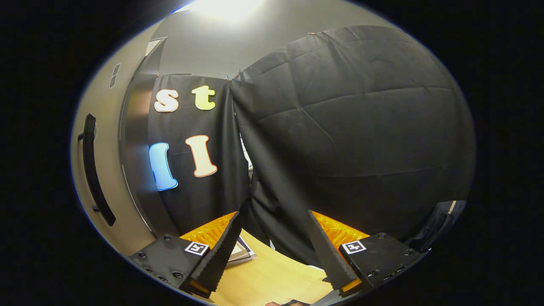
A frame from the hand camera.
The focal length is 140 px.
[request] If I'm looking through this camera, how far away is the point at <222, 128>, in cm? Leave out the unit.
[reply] 96.2
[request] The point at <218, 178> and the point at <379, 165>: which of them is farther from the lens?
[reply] point at <218, 178>
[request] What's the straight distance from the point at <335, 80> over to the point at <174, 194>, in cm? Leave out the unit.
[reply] 106.0
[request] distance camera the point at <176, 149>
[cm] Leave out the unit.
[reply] 66.5
